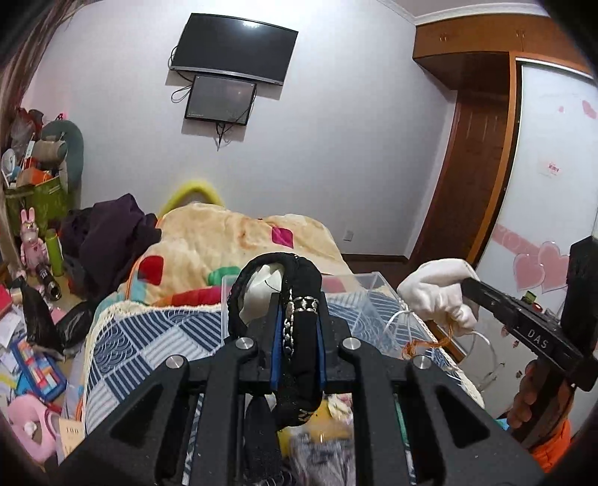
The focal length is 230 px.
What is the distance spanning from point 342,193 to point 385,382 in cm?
177.6

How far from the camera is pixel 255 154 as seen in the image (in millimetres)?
1398

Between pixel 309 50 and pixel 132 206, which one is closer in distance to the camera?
pixel 132 206

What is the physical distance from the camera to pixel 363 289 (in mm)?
378

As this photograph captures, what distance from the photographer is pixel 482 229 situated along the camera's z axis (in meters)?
1.009

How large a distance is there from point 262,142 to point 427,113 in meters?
1.585

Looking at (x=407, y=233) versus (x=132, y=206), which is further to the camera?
(x=407, y=233)

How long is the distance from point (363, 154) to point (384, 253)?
1064 mm

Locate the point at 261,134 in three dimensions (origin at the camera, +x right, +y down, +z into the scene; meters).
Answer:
(-0.246, -0.693, 1.348)

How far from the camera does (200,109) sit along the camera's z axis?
108.3cm

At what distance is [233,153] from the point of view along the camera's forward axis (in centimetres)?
134.7

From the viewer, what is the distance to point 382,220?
2.027 meters

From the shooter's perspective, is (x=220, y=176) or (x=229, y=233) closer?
(x=229, y=233)

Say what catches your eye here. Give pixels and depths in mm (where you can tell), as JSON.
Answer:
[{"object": "dark purple garment", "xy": [112, 239], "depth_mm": 470}, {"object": "clear plastic box", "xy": [368, 295]}, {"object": "wardrobe", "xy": [553, 187]}, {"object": "blue-and-white striped cover", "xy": [150, 344], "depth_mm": 241}]

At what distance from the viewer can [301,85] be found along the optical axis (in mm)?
1269

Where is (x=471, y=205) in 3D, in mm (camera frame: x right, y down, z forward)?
(1530, -326, 1606)

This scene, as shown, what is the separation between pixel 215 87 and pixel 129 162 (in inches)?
28.07

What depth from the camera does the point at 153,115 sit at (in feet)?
3.403
